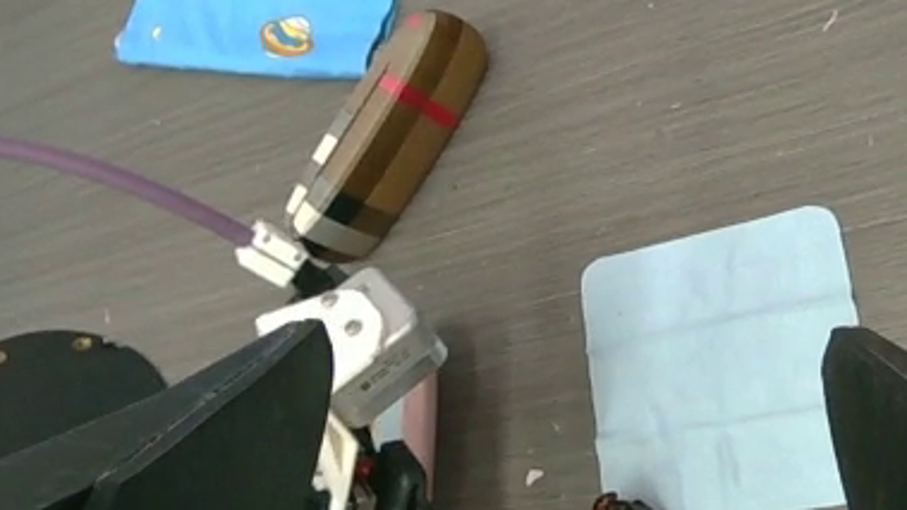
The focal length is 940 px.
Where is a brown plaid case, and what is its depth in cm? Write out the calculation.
Position in the image: (374, 156)
Edge pixels: (346, 110), (433, 165)
Size in the image = sqrt((433 - 346)^2 + (165 - 110)^2) = 103 px
Physical size ≈ 5.9 cm
Distance from the camera = focal length * physical size / size in the image = 940 * 5.9 / 103 = 53.8 cm
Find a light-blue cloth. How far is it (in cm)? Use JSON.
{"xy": [709, 324], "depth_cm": 45.4}
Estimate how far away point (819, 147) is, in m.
0.45
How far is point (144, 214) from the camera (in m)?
0.67
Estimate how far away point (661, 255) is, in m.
0.47
